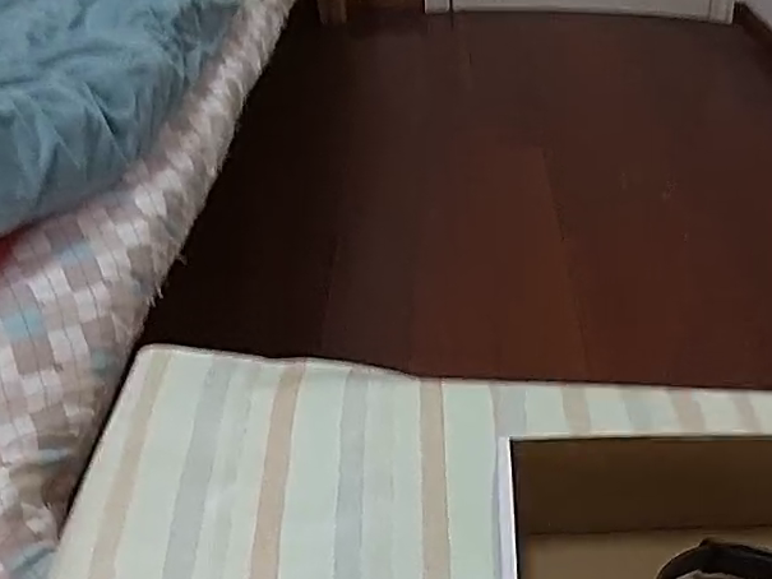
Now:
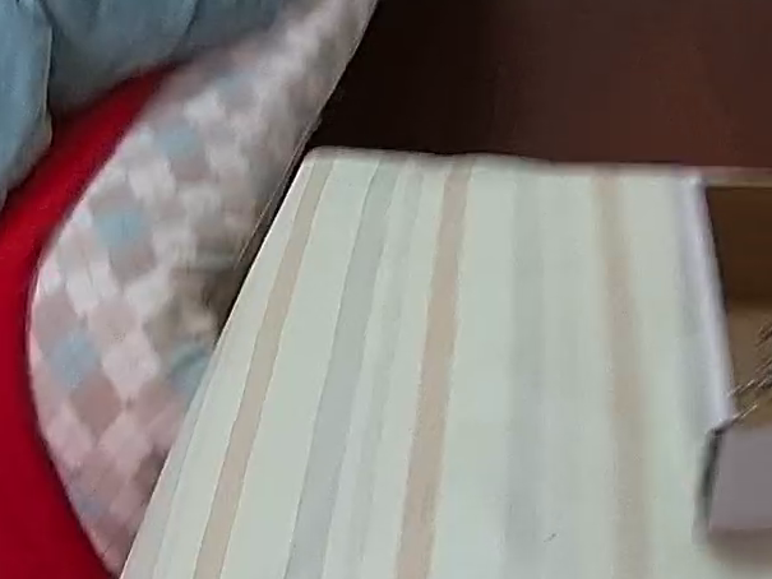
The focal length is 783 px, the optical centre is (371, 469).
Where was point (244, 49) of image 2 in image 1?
[92, 213]
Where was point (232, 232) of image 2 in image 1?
[73, 421]
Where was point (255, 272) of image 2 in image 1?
[92, 478]
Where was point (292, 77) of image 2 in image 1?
[137, 247]
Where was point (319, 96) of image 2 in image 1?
[164, 261]
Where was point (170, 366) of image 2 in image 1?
[13, 568]
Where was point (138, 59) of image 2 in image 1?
out of view
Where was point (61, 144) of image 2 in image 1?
out of view
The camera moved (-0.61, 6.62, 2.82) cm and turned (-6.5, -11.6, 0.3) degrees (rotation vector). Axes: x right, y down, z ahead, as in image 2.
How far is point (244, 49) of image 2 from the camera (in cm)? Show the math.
In image 1: (92, 213)
Lens distortion: too large to triangulate
Depth ≈ 56.5 cm
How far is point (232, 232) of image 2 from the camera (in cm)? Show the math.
In image 1: (73, 421)
Lens distortion: too large to triangulate
Depth ≈ 48.7 cm
